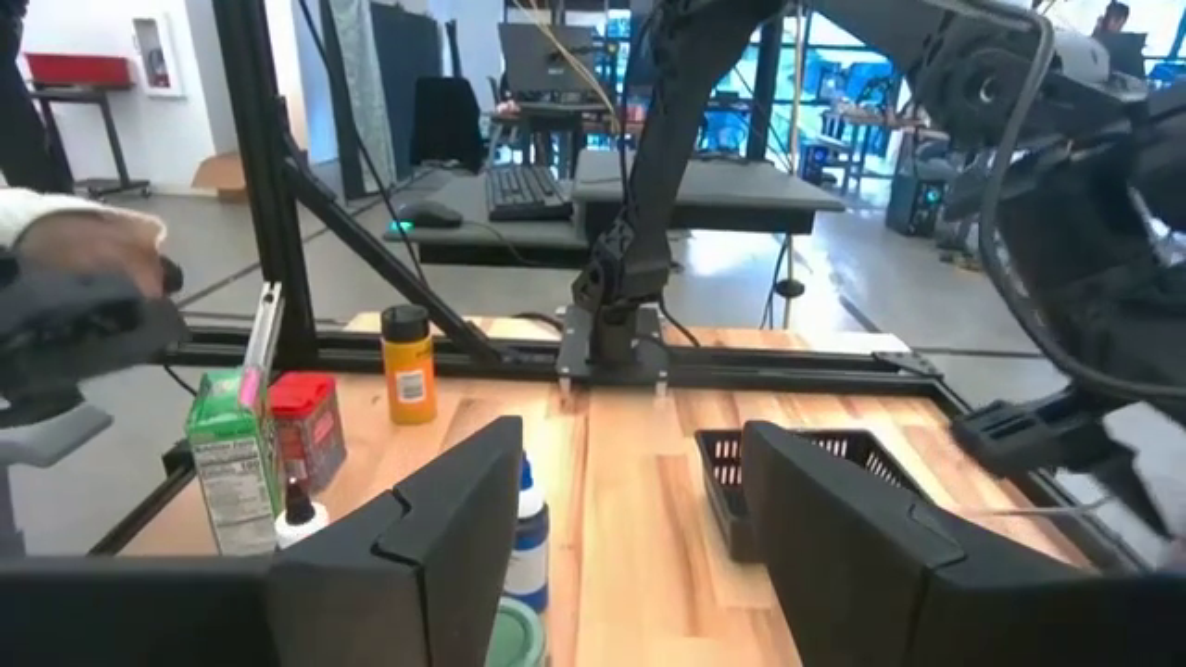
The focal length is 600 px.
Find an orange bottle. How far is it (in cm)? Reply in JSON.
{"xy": [410, 371], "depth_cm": 57.4}
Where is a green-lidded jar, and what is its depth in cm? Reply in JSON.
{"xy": [516, 638], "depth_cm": 25.2}
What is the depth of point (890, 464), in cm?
47.6
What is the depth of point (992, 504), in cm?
51.2
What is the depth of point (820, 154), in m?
4.872
